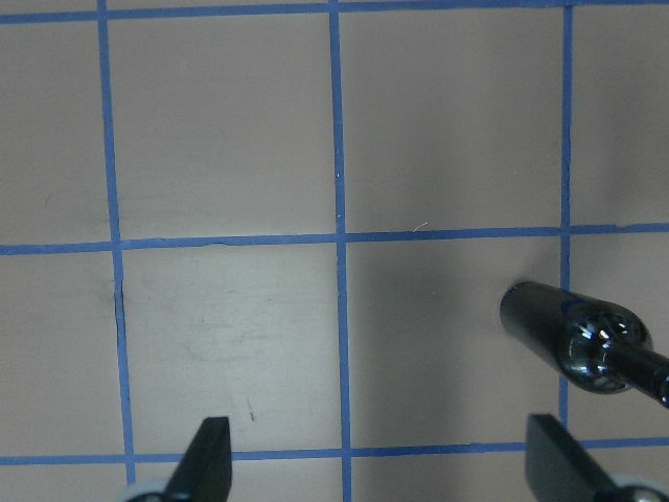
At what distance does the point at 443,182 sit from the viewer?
514mm

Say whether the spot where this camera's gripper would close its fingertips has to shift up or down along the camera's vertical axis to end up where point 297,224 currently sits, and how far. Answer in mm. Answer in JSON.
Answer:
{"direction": "up", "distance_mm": 86}

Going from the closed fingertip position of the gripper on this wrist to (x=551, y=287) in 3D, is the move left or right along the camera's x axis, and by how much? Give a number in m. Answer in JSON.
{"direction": "right", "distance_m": 0.198}

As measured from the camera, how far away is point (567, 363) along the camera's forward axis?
0.371 metres

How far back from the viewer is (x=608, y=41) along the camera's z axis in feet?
1.649

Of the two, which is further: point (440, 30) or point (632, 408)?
point (632, 408)

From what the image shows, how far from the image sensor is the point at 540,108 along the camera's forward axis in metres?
0.508

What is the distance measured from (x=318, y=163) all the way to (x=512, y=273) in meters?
0.240

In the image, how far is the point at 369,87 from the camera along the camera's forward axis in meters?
0.506

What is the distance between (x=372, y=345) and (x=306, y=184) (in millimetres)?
188

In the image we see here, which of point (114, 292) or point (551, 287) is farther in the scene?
point (114, 292)

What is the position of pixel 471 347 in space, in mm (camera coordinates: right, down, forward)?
(145, 107, 528)

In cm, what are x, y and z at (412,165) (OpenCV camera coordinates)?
(7.8, -8.9, 51.3)

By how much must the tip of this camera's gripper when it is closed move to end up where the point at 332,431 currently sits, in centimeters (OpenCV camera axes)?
(-1.9, 14.2, 37.5)

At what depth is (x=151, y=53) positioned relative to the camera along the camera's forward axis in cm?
50.2

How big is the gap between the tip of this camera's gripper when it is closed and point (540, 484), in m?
0.052

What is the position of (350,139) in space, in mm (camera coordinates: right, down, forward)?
(12, -117, 510)

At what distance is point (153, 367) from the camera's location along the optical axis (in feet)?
1.736

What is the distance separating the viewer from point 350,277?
20.55 inches

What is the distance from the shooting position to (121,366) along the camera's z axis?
0.529 m

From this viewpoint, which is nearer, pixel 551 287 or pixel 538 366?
pixel 551 287

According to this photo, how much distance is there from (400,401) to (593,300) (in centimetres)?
23.4

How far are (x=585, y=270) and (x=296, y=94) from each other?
14.27 inches

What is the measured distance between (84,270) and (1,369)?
0.146m

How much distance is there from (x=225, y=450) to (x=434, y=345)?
0.414 meters
